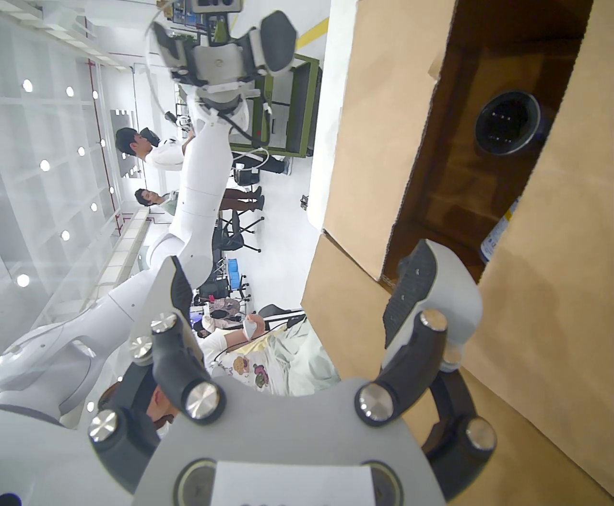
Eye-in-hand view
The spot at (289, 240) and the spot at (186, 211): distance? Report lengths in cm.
206.5 cm.
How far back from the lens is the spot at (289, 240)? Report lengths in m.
2.485 m.
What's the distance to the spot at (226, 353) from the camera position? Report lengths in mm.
1014 mm.
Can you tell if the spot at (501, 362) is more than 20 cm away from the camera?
No.
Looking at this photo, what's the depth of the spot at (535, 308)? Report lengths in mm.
99 mm.
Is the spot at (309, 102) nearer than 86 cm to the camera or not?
No.
